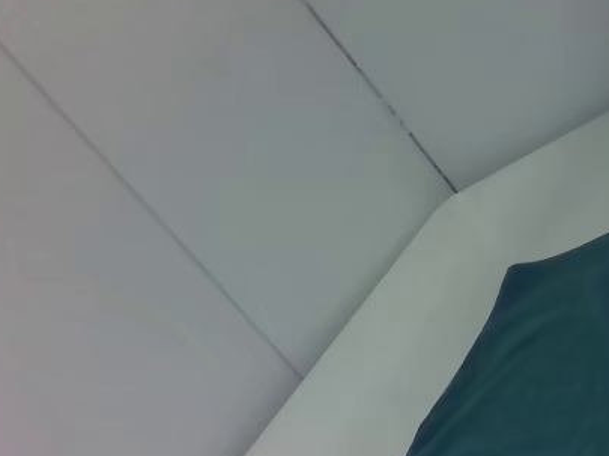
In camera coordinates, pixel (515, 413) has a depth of 0.598 m.
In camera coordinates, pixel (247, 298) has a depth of 1.040 m.
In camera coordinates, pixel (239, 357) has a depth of 1.015 m.
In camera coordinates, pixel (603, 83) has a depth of 1.009 m.
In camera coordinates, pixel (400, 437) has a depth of 0.709 m.
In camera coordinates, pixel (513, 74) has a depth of 1.071 m.
